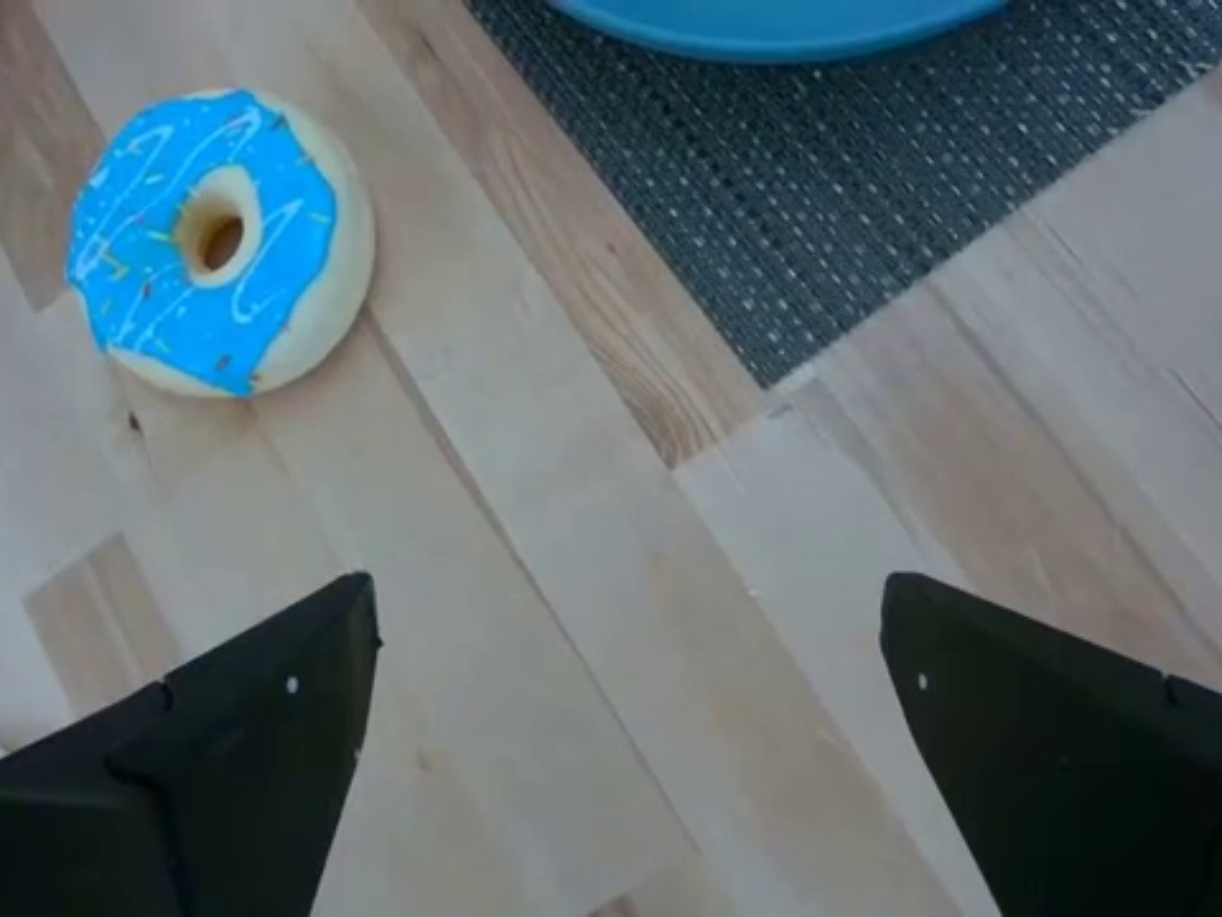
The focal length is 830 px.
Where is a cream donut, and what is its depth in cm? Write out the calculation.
Position in the image: (225, 215)
Endpoints: (153, 382), (290, 107)
Size in the image = √((290 - 153)² + (382 - 107)²) = 307 px
Real size ≈ 7.9 cm
Depth = focal length × real size / size in the image = 830 × 7.9 / 307 = 21.4 cm
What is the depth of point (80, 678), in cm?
23.3
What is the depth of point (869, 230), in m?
0.205
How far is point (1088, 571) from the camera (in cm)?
18.7
